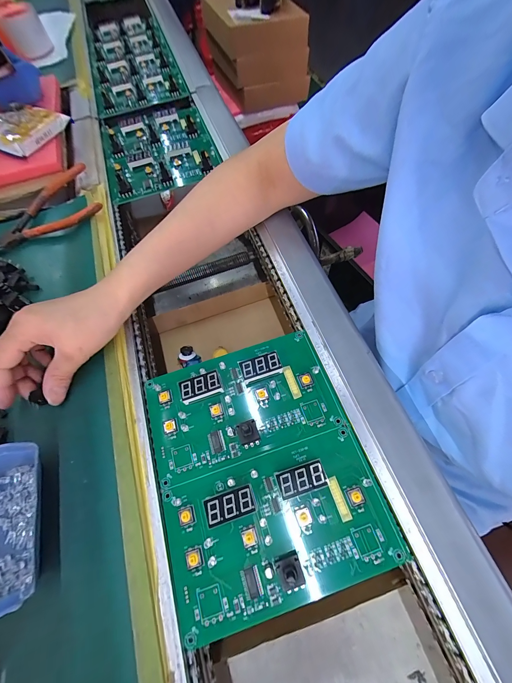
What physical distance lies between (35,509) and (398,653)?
0.34 metres

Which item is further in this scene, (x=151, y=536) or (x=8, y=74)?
(x=8, y=74)

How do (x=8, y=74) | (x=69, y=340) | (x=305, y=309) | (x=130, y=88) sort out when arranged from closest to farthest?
(x=69, y=340) < (x=305, y=309) < (x=8, y=74) < (x=130, y=88)

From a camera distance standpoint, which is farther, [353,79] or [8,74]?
[8,74]

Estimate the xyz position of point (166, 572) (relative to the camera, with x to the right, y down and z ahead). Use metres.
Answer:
(-0.066, 0.170, 0.206)

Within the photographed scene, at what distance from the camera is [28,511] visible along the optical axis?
0.22 meters

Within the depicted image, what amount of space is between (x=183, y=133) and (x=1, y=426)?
1.575 feet

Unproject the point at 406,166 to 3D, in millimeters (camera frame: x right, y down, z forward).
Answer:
(104, -121, 194)

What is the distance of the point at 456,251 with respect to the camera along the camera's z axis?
203 mm

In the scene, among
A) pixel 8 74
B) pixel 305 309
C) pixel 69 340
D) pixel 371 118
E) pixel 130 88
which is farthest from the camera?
pixel 130 88

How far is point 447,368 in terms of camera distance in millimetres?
223

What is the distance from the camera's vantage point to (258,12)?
82.6 centimetres

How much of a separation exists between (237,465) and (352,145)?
27.9cm

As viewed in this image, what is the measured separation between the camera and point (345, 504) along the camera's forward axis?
0.22 meters

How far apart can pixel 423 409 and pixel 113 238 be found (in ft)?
1.33

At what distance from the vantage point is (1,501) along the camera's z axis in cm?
23.0

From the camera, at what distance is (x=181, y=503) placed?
0.23m

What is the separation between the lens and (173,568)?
210 mm

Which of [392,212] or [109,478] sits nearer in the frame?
[392,212]

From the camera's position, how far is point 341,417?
0.818 feet

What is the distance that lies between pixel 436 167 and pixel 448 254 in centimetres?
6.0

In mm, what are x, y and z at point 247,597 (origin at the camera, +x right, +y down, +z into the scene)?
(-6, 182, 200)
